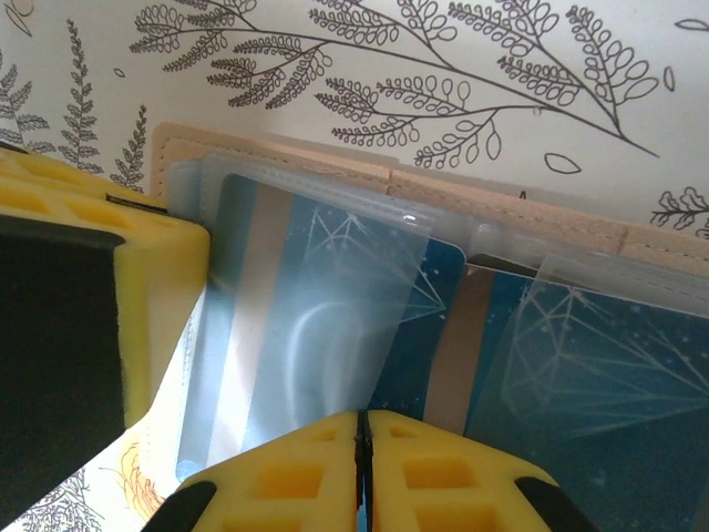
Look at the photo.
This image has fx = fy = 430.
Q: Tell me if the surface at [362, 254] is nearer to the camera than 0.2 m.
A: yes
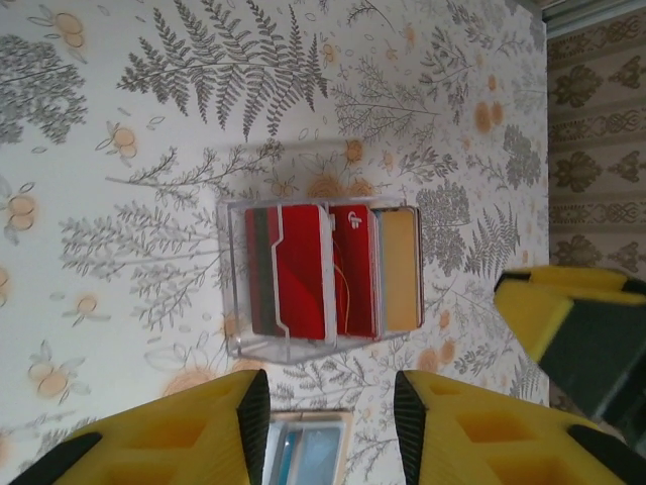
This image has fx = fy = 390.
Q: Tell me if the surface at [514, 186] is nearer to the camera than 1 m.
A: yes
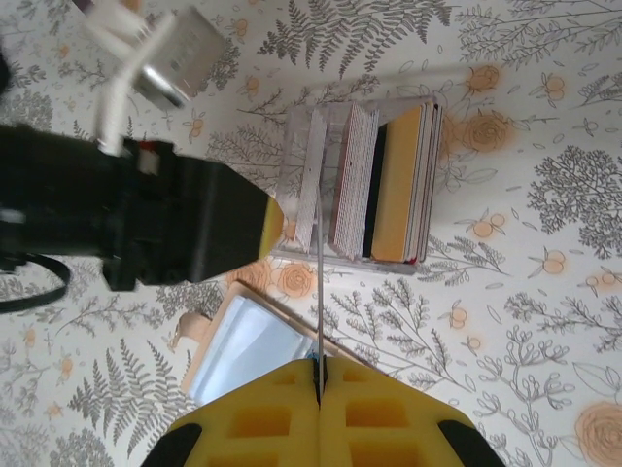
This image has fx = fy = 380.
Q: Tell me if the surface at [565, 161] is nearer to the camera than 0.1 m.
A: no
